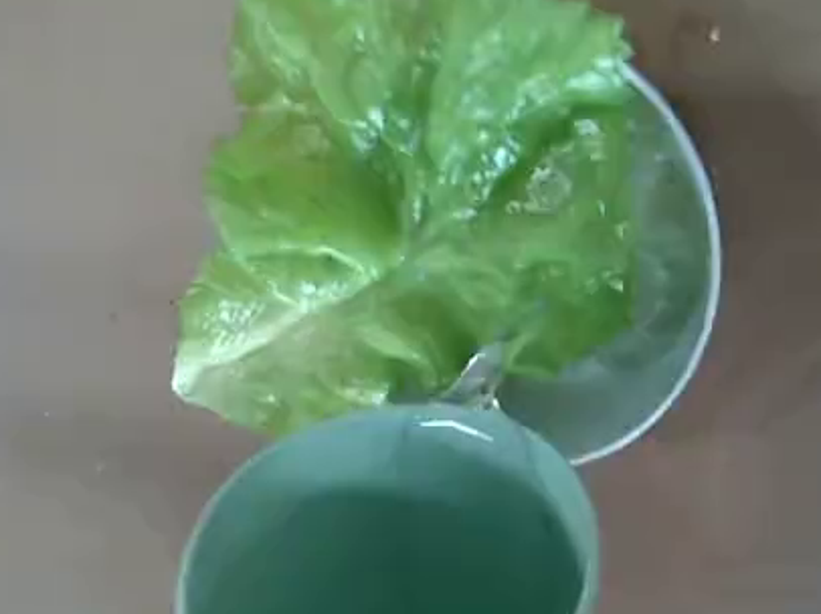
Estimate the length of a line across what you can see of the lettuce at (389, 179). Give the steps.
Physical size ≈ 10.8 cm
Edge pixels: (207, 179), (631, 179)
Size in pixels = 631 - 207 = 424 px
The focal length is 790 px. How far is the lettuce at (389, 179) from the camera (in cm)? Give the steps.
Depth = focal length · physical size / size in pixels = 790 · 10.8 / 424 = 20.1 cm
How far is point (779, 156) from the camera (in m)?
0.21
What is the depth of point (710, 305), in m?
0.18
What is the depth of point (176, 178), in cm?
31.4
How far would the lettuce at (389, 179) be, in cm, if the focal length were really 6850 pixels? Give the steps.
Depth = focal length · physical size / size in pixels = 6850 · 10.8 / 424 = 174.5 cm
